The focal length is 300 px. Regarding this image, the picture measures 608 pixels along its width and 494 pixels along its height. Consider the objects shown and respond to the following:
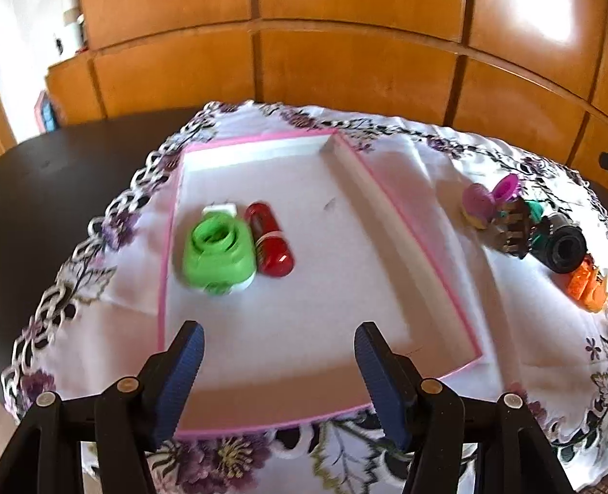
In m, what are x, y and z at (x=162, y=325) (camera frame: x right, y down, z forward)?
(-0.085, 0.048, 0.161)

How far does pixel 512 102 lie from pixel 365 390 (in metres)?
0.621

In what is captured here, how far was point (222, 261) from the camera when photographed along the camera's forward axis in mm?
188

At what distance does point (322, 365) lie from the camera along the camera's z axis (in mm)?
176

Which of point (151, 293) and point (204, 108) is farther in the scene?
point (204, 108)

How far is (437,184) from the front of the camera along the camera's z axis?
0.333 m

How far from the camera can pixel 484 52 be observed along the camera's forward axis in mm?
393

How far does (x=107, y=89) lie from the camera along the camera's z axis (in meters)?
0.488

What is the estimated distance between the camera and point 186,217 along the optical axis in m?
0.264

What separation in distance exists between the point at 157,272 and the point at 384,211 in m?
0.205

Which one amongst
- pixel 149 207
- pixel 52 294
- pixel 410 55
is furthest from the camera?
pixel 410 55

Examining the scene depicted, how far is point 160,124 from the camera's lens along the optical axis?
447mm

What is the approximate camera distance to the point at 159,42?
42.5 cm

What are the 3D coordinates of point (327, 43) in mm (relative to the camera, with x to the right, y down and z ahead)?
(48, -355, 433)

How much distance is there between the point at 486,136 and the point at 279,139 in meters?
0.472

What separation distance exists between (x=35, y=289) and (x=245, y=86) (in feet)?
1.598

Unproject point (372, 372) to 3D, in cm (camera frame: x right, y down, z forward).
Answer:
(2.4, 4.2, 9.3)

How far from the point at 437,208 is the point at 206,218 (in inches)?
9.23

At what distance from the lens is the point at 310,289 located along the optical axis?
217mm

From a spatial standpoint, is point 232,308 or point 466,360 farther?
point 232,308

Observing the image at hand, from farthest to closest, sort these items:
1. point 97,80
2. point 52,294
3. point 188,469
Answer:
1. point 97,80
2. point 52,294
3. point 188,469

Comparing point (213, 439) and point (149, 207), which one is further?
point (149, 207)

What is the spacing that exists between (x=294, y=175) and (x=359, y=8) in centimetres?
34.9
